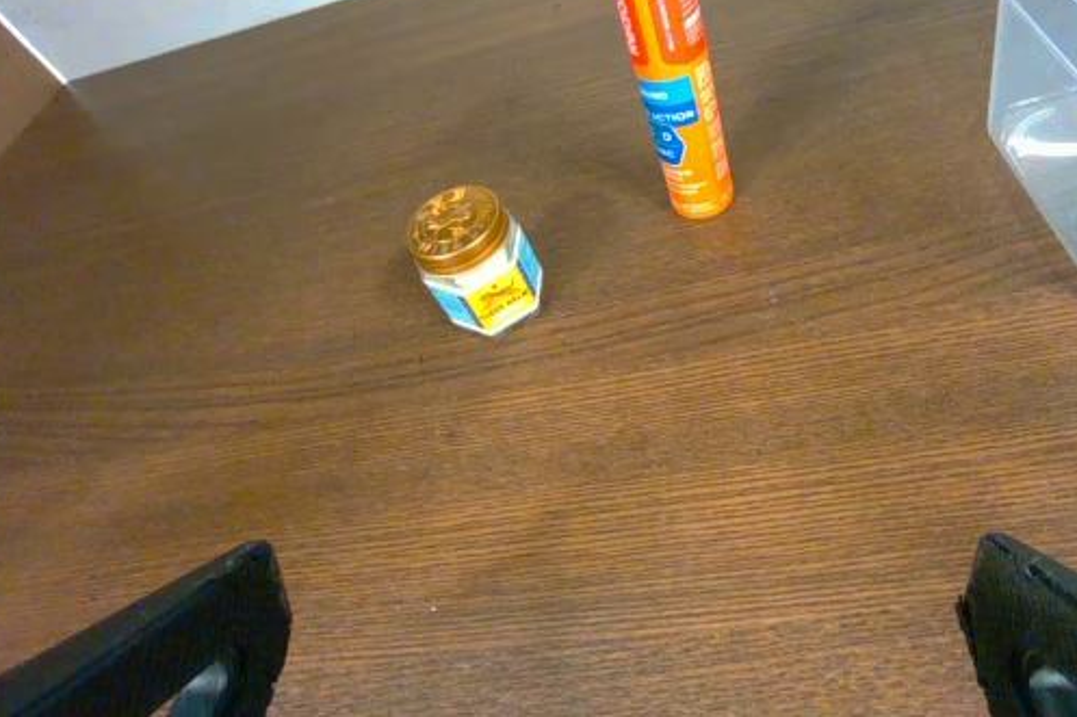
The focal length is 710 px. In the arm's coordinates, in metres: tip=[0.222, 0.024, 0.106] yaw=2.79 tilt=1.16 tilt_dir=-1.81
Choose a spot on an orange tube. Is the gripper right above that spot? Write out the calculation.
Orange tube: at (685, 111)
Spot straight below the gripper: below the picture
Gap right in the picture ≈ 0.005 m
Gap up in the picture ≈ 0.197 m
Picture right, in the arm's axes = (cos(yaw), sin(yaw)) = (cos(2.79), sin(2.79)) = (-0.939, 0.344)
Picture up, in the arm's axes = (-sin(yaw), cos(yaw)) = (-0.344, -0.939)
Move = gap right × picture right + gap up × picture up = 0.005 × (-0.939, 0.344) + 0.197 × (-0.344, -0.939) = (-0.072, -0.183) m
New position = tip + move = (0.222, 0.024) + (-0.072, -0.183) = (0.150, -0.159) m
Distance to move = √((-0.072)² + (-0.183)²) = 0.197 m
Lined up (within 0.02 m)? 0.197 ≥ 0.02, so no
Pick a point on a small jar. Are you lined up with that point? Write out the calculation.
Small jar: at (469, 243)
Spot straight below the gripper: below the picture
Gap right in the picture ≈ -0.081 m
Gap up in the picture ≈ 0.156 m
Picture right, in the arm's axes = (cos(yaw), sin(yaw)) = (cos(2.79), sin(2.79)) = (-0.939, 0.344)
Picture up, in the arm's axes = (-sin(yaw), cos(yaw)) = (-0.344, -0.939)
Move = gap right × picture right + gap up × picture up = -0.081 × (-0.939, 0.344) + 0.156 × (-0.344, -0.939) = (0.022, -0.174) m
New position = tip + move = (0.222, 0.024) + (0.022, -0.174) = (0.244, -0.150) m
Distance to move = √(0.022² + (-0.174)²) = 0.175 m
Lined up (within 0.02 m)? 0.175 ≥ 0.02, so no
